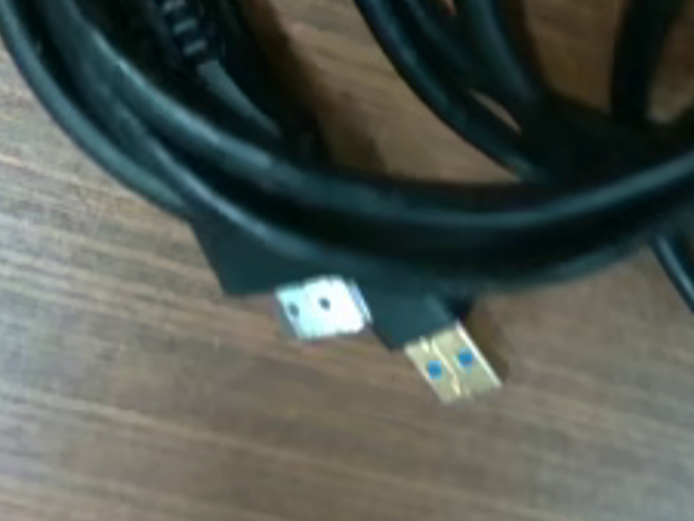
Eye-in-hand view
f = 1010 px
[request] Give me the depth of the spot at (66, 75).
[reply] 4.6 inches.
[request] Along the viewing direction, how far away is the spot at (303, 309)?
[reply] 5.3 inches.
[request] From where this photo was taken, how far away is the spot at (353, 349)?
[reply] 6.3 inches.
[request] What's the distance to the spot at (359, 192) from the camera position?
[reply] 4.4 inches.
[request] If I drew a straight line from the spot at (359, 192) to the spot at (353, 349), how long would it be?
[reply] 2.1 inches.
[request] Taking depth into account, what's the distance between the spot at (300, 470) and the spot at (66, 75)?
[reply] 3.1 inches.
